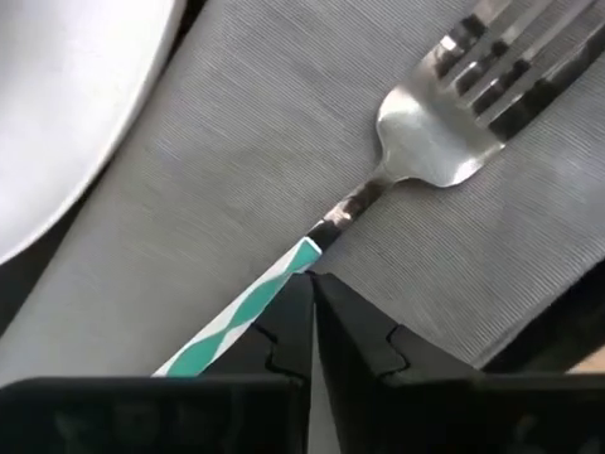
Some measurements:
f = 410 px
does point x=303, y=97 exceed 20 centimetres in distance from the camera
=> no
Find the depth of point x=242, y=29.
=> 10.6 centimetres
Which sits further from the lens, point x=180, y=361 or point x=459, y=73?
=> point x=180, y=361
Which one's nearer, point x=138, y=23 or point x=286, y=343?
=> point x=286, y=343
